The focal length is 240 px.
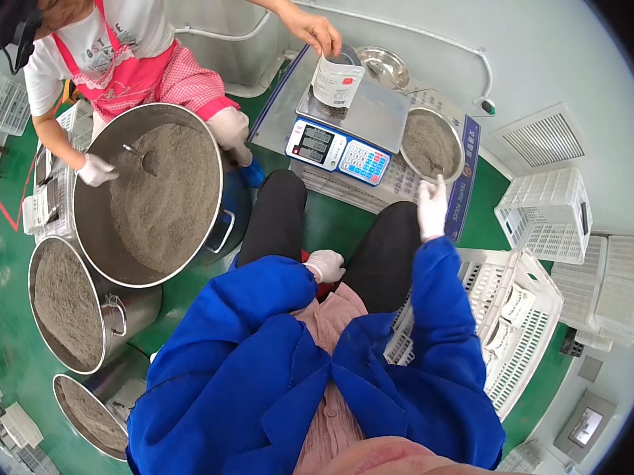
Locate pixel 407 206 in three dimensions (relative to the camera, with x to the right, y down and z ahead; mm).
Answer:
(244, -84, 622)

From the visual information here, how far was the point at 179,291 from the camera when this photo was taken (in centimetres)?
95.5

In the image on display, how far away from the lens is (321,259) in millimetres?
559

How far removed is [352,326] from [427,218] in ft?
0.886

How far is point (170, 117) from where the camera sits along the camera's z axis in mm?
575

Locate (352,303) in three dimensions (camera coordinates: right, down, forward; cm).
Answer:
(7.9, 14.5, 52.2)

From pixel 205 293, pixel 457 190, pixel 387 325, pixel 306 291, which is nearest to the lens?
pixel 205 293

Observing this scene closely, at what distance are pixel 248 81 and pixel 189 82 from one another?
493 millimetres

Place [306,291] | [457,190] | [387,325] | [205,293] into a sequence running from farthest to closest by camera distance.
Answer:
[457,190], [387,325], [306,291], [205,293]

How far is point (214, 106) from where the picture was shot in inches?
21.03

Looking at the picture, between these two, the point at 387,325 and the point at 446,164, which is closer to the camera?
the point at 387,325

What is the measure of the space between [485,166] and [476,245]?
0.505 meters

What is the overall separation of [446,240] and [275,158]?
939 millimetres

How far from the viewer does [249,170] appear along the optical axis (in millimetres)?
940

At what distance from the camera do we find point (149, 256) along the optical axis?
2.318ft

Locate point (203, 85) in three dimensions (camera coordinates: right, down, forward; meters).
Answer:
(-0.304, -0.427, 0.524)

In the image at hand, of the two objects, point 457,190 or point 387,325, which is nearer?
point 387,325

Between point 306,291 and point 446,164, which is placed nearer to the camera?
point 306,291

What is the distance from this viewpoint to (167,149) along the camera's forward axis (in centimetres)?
65.0

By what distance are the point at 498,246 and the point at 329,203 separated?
116.4 cm

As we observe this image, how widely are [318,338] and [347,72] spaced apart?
1.685 feet

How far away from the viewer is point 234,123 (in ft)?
1.821

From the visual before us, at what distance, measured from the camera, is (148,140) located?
633 mm
